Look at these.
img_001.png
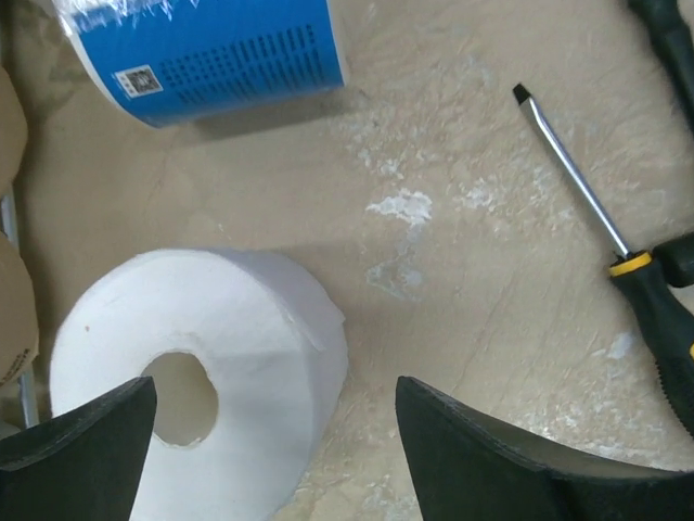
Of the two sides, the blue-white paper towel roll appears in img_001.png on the left.
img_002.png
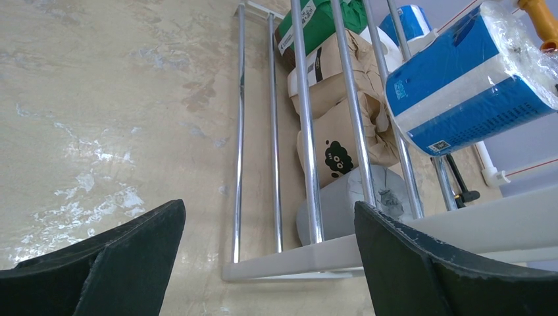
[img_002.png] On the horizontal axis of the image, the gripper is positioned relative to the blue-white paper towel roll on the left.
